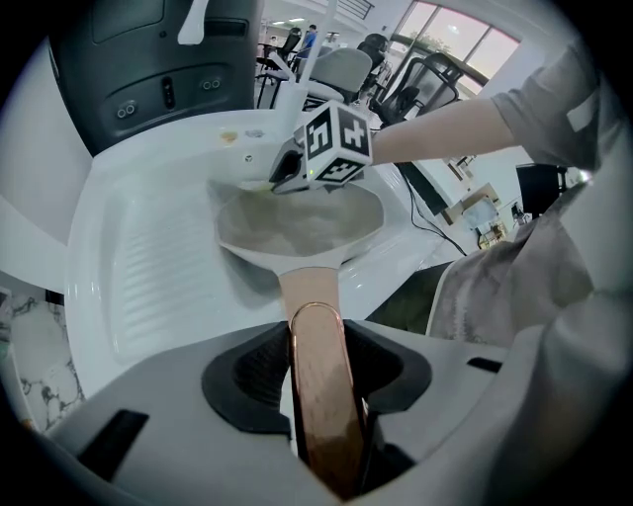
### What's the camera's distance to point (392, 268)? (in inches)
8.8 inches

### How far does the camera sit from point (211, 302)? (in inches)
6.3 inches

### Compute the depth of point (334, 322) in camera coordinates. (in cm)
10.0 centimeters

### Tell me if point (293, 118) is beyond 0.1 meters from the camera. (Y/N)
Y

